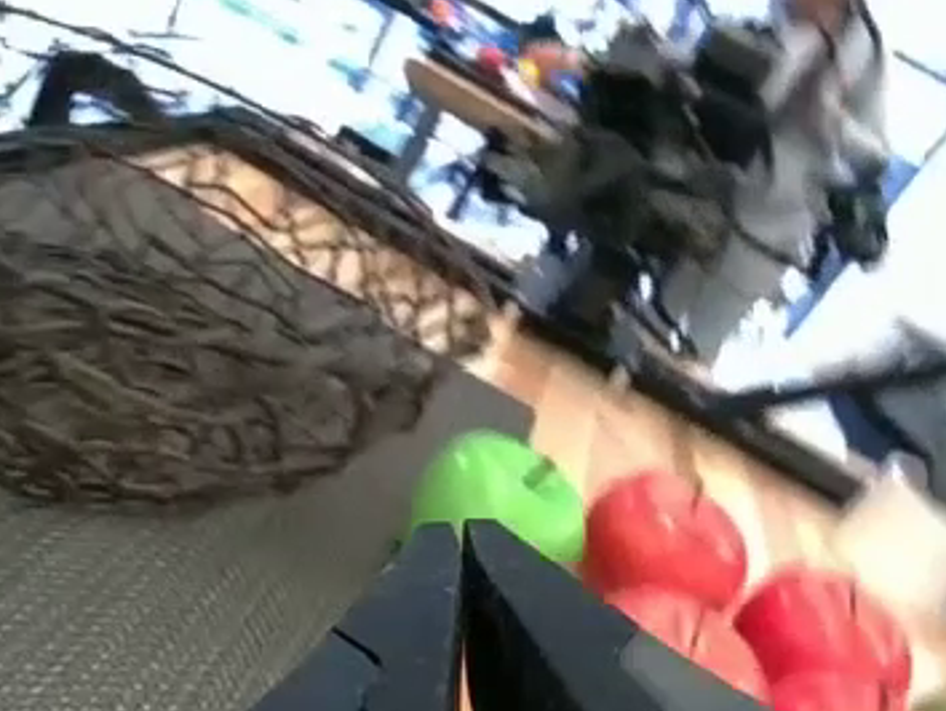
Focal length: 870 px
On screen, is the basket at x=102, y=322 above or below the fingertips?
The basket at x=102, y=322 appears above the fingertips in the photo.
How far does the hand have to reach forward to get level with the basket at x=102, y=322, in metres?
Something like 0.138 metres.
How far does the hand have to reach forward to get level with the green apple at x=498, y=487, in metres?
Something like 0.232 metres.
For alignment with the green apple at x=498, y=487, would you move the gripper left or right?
Easy: right.
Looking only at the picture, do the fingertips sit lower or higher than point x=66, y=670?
The fingertips are higher in the picture.
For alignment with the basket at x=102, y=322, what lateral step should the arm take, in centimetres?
From here, 8.7 centimetres left.
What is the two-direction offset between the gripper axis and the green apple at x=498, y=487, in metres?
It's 0.040 metres right and 0.098 metres down.
